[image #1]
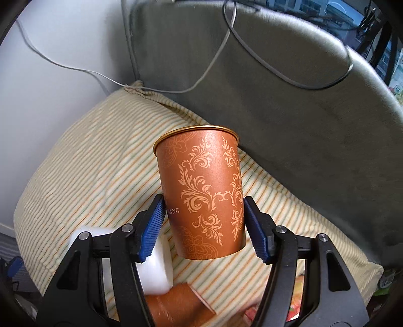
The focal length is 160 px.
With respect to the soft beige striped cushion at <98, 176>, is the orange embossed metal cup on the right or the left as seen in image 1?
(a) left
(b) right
(b) right

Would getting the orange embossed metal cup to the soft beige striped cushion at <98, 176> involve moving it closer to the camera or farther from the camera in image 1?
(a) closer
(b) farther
(b) farther

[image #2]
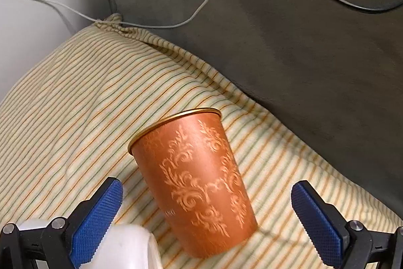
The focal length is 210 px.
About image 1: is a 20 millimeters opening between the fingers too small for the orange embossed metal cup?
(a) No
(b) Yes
(b) Yes

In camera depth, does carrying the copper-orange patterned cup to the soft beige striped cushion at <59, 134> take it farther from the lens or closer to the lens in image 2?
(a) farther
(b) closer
(a) farther

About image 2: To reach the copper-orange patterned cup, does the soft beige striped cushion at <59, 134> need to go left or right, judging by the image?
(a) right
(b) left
(a) right

